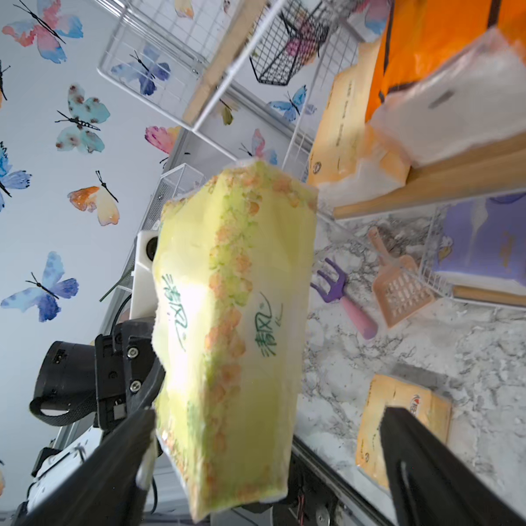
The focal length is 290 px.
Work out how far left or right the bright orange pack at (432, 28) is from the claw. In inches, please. 4 in to the right to line up with the bright orange pack at (432, 28).
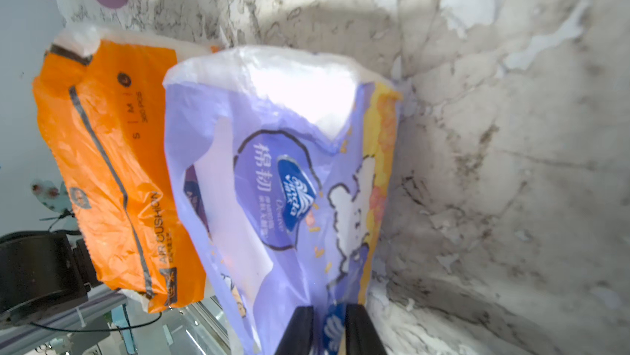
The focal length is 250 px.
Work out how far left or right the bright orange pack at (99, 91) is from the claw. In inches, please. 4 in to the left to line up with the bright orange pack at (99, 91).
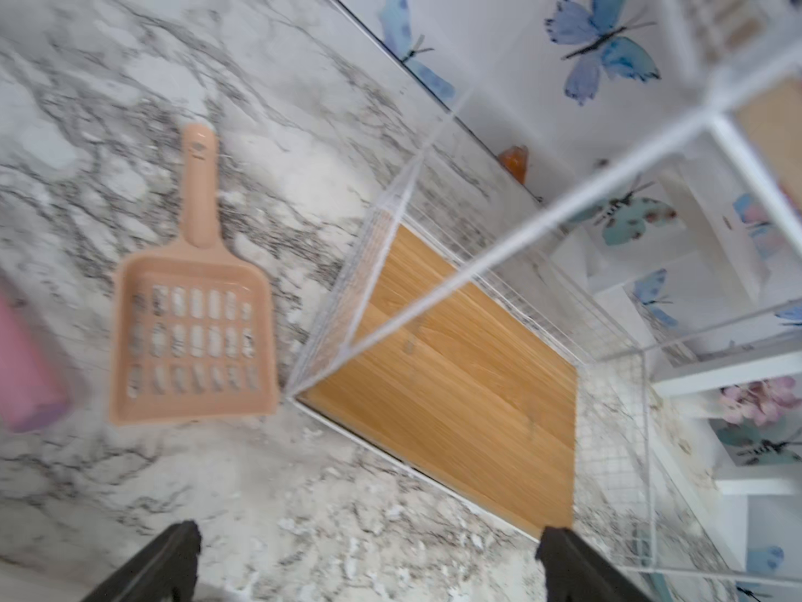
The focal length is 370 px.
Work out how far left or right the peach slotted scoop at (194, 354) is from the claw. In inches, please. 4 in to the left to line up with the peach slotted scoop at (194, 354).
